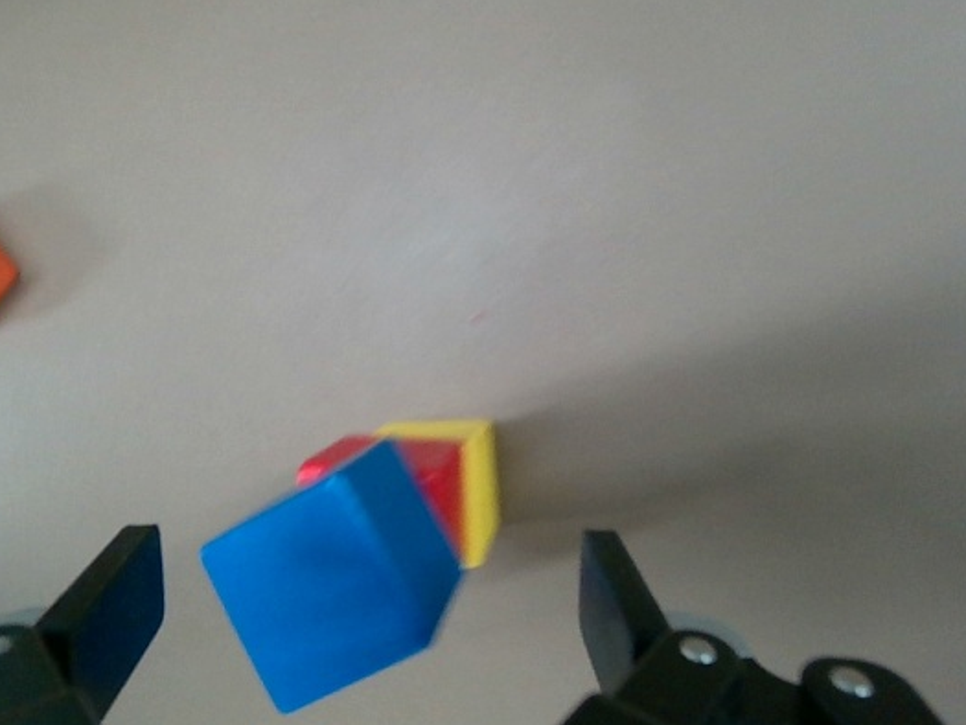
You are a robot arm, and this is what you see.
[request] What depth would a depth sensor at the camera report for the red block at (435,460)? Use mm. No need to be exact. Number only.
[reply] 248
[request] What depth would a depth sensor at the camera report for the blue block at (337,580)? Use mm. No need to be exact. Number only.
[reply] 169
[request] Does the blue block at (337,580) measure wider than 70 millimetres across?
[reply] no
